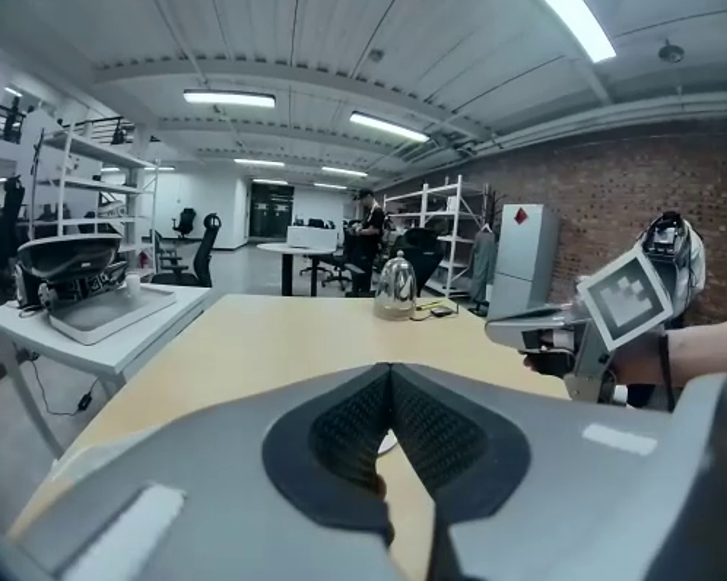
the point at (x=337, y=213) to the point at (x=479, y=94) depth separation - 3.70 m
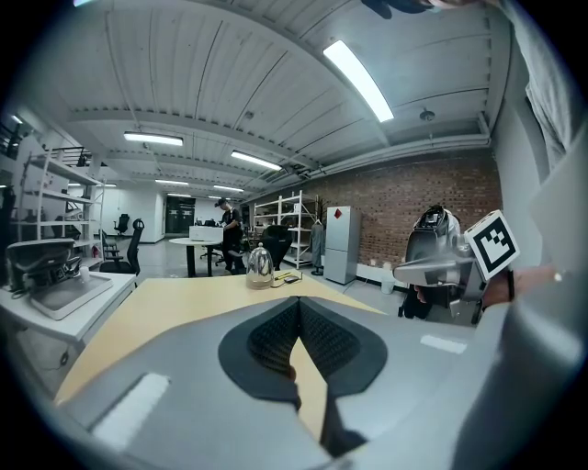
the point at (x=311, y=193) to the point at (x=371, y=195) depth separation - 1.28 m
